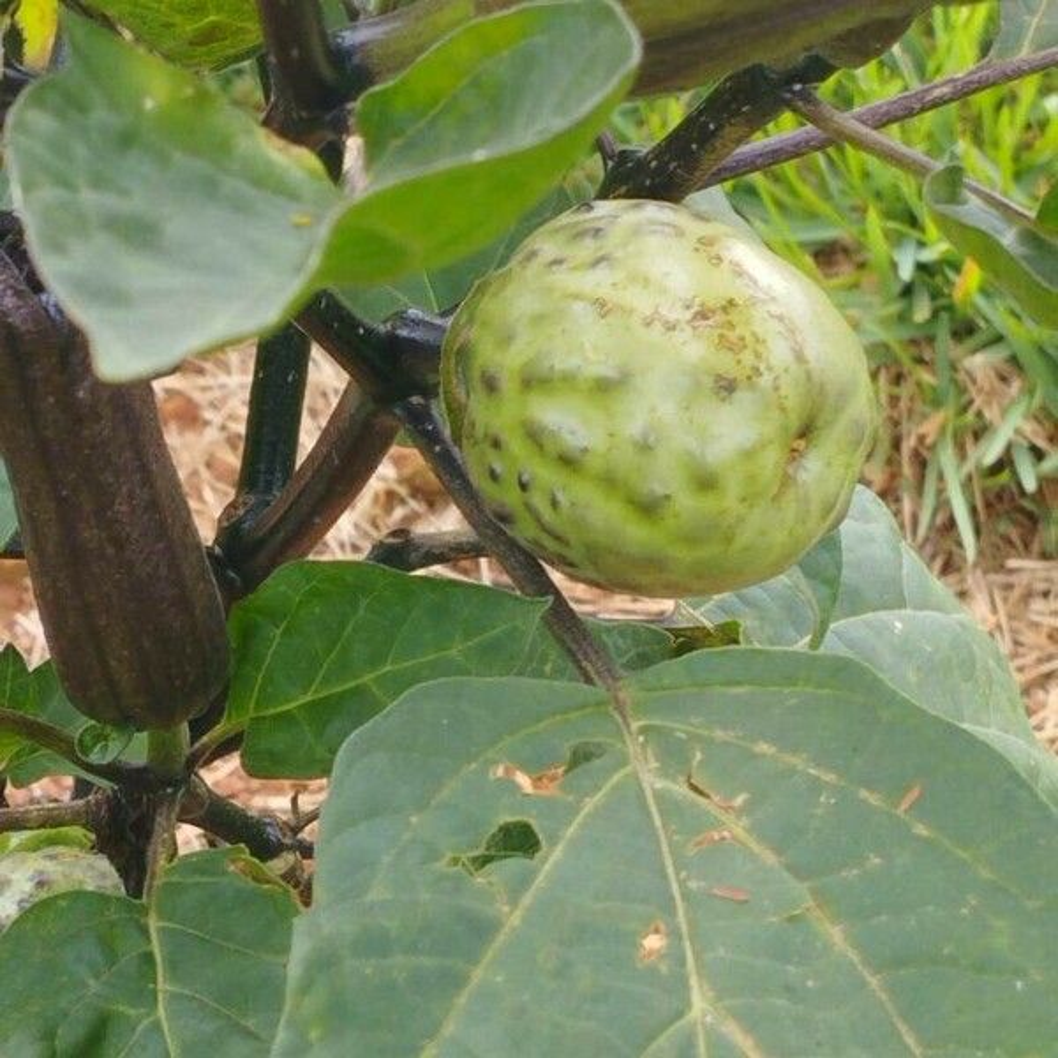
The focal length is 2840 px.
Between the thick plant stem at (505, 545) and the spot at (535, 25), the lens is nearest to the spot at (535, 25).
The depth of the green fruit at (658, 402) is 25.3 cm.
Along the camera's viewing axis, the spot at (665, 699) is 28.2 cm out.
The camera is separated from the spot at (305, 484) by 31.8 cm.
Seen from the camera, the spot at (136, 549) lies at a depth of 28.5 cm.
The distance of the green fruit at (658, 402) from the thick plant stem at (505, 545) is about 3.0 cm.
